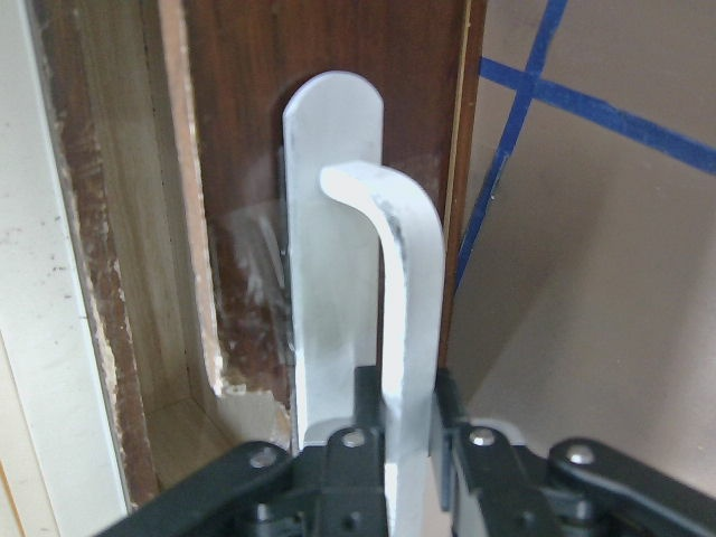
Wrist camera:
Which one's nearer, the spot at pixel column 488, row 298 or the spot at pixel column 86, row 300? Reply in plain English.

the spot at pixel column 86, row 300

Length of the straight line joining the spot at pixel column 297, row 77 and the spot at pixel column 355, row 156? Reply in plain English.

I'd say 2.4 cm.

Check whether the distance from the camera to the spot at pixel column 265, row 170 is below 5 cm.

No.

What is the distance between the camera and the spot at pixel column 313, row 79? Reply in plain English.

The camera is 12.5 cm from the spot at pixel column 313, row 79.

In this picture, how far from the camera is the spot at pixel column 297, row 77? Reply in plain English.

12.4 cm from the camera.

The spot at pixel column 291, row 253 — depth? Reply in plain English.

I'd estimate 13.5 cm.

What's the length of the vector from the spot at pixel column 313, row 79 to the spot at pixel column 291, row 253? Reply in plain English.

approx 4.3 cm

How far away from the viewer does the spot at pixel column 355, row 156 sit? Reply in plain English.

13.4 cm or so.

